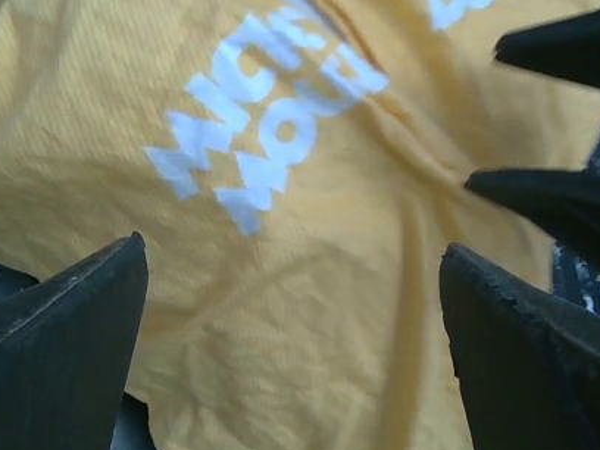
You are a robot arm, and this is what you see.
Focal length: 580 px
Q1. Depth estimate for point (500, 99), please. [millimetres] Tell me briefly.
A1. That's 278 millimetres.

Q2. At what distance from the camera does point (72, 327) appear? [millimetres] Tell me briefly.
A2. Its depth is about 104 millimetres.

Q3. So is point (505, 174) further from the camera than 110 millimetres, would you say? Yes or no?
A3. Yes

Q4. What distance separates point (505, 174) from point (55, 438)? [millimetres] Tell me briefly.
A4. Around 177 millimetres, point to point.

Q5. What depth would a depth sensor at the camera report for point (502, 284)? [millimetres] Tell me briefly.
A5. About 110 millimetres from the camera.

